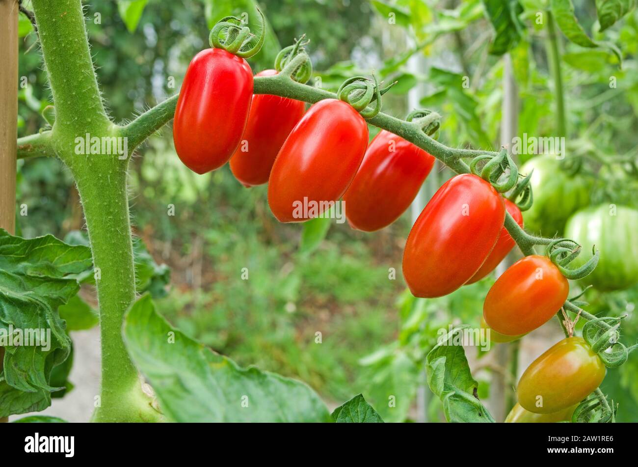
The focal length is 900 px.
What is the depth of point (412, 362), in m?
0.686
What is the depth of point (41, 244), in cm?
36.6
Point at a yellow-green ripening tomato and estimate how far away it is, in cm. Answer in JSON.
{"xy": [561, 377], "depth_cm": 33.7}
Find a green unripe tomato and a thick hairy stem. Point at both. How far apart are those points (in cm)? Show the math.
Green unripe tomato: at (552, 196), depth ≈ 62.5 cm
Thick hairy stem: at (112, 289), depth ≈ 34.6 cm
Gap across the image ≈ 24.6 cm
Depth gap = 62.5 − 34.6 = 27.9 cm
Total distance = √(gap across the image² + depth gap²) = √(24.6² + 27.9²) = 37.2 cm
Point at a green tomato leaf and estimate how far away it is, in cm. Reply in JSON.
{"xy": [210, 378], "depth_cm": 29.2}
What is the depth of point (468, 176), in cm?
33.2
